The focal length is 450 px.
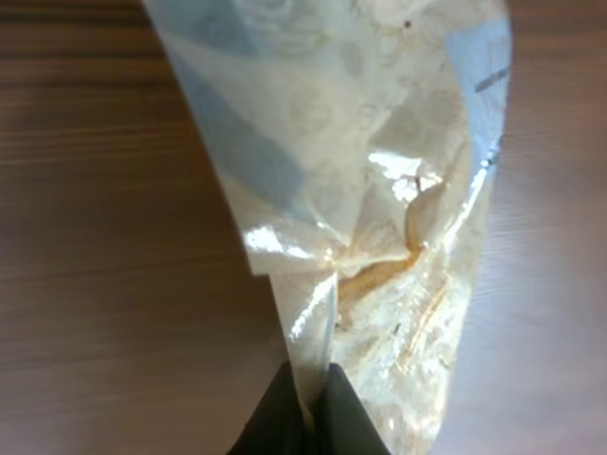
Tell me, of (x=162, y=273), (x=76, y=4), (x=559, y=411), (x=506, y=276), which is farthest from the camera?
(x=559, y=411)

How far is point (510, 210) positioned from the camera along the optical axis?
20.1cm

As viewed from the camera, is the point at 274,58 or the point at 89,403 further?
the point at 89,403

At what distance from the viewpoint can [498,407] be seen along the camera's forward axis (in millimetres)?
255

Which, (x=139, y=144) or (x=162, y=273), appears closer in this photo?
(x=139, y=144)

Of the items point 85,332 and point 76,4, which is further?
point 85,332

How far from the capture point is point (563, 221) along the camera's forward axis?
0.21 meters

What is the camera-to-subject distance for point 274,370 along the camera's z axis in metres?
0.21

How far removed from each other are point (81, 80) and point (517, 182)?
0.18 meters

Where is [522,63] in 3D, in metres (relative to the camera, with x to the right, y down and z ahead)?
(0.087, -0.065, 0.174)

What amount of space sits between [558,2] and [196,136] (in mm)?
147

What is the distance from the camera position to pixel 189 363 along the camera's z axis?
0.20 m

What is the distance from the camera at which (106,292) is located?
177mm

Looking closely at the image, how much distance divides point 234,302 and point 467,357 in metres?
0.13

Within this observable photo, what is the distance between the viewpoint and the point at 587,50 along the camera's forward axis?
17.7 cm

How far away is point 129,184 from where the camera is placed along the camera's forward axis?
162 mm

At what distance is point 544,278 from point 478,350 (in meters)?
0.05

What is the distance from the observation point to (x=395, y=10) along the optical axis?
0.15 metres

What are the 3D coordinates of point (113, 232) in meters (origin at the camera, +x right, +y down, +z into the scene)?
(-0.071, 0.002, 0.168)

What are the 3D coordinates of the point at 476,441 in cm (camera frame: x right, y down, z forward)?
(10.3, 12.8, 26.4)

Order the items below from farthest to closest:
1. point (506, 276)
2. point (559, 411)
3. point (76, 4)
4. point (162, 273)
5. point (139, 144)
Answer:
1. point (559, 411)
2. point (506, 276)
3. point (162, 273)
4. point (139, 144)
5. point (76, 4)

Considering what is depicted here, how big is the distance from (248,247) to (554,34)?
0.481 ft

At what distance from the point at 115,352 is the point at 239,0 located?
0.480 ft
